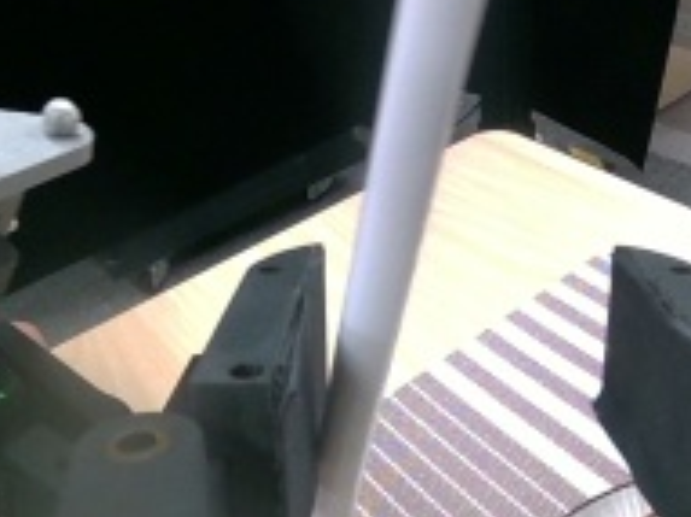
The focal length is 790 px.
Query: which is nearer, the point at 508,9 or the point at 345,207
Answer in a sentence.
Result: For the point at 508,9 versus the point at 345,207, closer to the camera is the point at 345,207.
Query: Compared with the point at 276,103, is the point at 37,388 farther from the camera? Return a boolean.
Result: false
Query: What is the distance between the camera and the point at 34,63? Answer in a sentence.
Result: The point at 34,63 lies at roughly 1.23 m from the camera.
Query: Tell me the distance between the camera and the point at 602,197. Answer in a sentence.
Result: The image puts the point at 602,197 at a depth of 0.51 m.
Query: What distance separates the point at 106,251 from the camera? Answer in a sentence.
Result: The camera sees the point at 106,251 at a depth of 1.48 m.
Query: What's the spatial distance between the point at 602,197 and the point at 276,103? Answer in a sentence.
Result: The point at 602,197 and the point at 276,103 sit about 1.12 m from each other.
